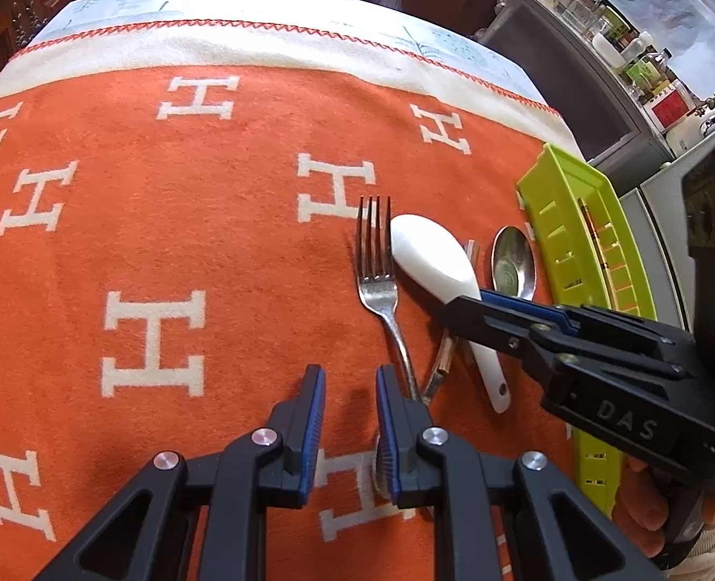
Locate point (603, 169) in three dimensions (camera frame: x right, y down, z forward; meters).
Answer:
(0.560, -0.271, 0.551)

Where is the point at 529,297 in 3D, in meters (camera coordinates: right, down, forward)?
(0.112, 0.005, 0.193)

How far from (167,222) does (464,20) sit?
1.100 m

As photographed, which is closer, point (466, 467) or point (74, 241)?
point (466, 467)

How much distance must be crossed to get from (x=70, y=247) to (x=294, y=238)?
113 millimetres

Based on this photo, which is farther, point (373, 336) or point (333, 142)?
point (333, 142)

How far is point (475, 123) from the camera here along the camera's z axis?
248 mm

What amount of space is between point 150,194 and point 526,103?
1.338 ft

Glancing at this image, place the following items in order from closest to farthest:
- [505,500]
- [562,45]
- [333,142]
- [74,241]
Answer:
[505,500], [74,241], [333,142], [562,45]

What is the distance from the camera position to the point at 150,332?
0.116 meters

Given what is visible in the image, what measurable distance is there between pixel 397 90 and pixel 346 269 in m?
0.166

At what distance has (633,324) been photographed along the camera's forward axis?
0.121 m

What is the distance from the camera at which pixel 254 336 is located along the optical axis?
0.435 ft

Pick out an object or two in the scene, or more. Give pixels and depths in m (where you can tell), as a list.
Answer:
- brown chopstick (444, 361): 0.155 m
- metal spoon (513, 265): 0.195 m
- pale sleeve (708, 564)
- green tray (548, 201): 0.211 m
- orange cloth (201, 228): 0.138 m
- white spoon (430, 260): 0.159 m

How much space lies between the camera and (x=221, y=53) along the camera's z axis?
0.177 m

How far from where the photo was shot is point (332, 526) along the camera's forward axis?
0.116 meters

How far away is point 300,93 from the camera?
0.612 ft

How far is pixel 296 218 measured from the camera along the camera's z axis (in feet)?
0.514
